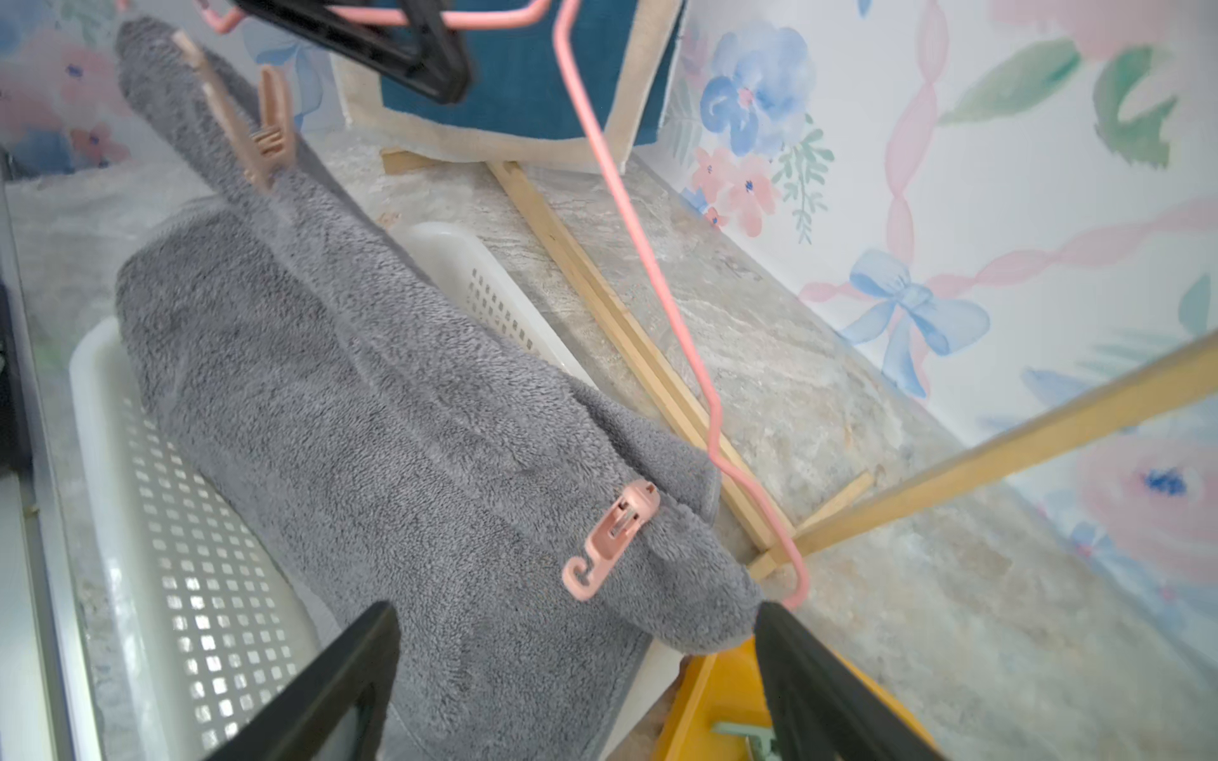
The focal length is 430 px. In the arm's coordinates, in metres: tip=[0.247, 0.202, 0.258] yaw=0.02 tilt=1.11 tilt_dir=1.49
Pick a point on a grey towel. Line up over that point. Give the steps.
Grey towel: at (420, 466)
Spot straight below the gripper: (522, 674)
Gap right in the picture ≈ -0.067 m
Gap up in the picture ≈ 0.087 m
Picture right, in the arm's axes = (cos(yaw), sin(yaw)) = (cos(0.02), sin(0.02)) = (1.000, 0.020)
Picture up, in the arm's axes = (-sin(yaw), cos(yaw)) = (-0.020, 1.000)
Move = gap right * picture right + gap up * picture up = -0.067 * (1.000, 0.020) + 0.087 * (-0.020, 1.000) = (-0.069, 0.086) m
Target = tip + move = (0.247, 0.202) + (-0.069, 0.086) = (0.178, 0.288) m
Distance to move = sqrt((-0.069)^2 + 0.086^2) = 0.110 m
Lined up before the move (within 0.02 m)? 0.110 >= 0.02, so no
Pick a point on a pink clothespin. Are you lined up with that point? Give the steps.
Pink clothespin: at (636, 505)
Spot straight below the gripper: (522, 674)
Gap right in the picture ≈ 0.030 m
Gap up in the picture ≈ 0.046 m
Picture right, in the arm's axes = (cos(yaw), sin(yaw)) = (cos(0.02), sin(0.02)) = (1.000, 0.020)
Picture up, in the arm's axes = (-sin(yaw), cos(yaw)) = (-0.020, 1.000)
Move = gap right * picture right + gap up * picture up = 0.030 * (1.000, 0.020) + 0.046 * (-0.020, 1.000) = (0.029, 0.047) m
Target = tip + move = (0.247, 0.202) + (0.029, 0.047) = (0.276, 0.249) m
Distance to move = sqrt(0.029^2 + 0.047^2) = 0.055 m
Lined up (within 0.02 m)? 0.055 >= 0.02, so no
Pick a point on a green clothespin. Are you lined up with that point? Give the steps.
Green clothespin: at (759, 735)
Spot straight below the gripper: (522, 674)
Gap right in the picture ≈ 0.173 m
Gap up in the picture ≈ -0.024 m
Picture right, in the arm's axes = (cos(yaw), sin(yaw)) = (cos(0.02), sin(0.02)) = (1.000, 0.020)
Picture up, in the arm's axes = (-sin(yaw), cos(yaw)) = (-0.020, 1.000)
Move = gap right * picture right + gap up * picture up = 0.173 * (1.000, 0.020) + (-0.024) * (-0.020, 1.000) = (0.173, -0.021) m
Target = tip + move = (0.247, 0.202) + (0.173, -0.021) = (0.420, 0.181) m
Distance to move = sqrt(0.173^2 + (-0.021)^2) = 0.174 m
Lined up (within 0.02 m)? 0.174 >= 0.02, so no
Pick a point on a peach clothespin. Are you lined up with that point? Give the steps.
Peach clothespin: at (264, 151)
Spot straight below the gripper: (522, 674)
Gap right in the picture ≈ -0.142 m
Gap up in the picture ≈ 0.169 m
Picture right, in the arm's axes = (cos(yaw), sin(yaw)) = (cos(0.02), sin(0.02)) = (1.000, 0.020)
Picture up, in the arm's axes = (-sin(yaw), cos(yaw)) = (-0.020, 1.000)
Move = gap right * picture right + gap up * picture up = -0.142 * (1.000, 0.020) + 0.169 * (-0.020, 1.000) = (-0.145, 0.166) m
Target = tip + move = (0.247, 0.202) + (-0.145, 0.166) = (0.102, 0.368) m
Distance to move = sqrt((-0.145)^2 + 0.166^2) = 0.220 m
Lined up (within 0.02 m)? 0.220 >= 0.02, so no
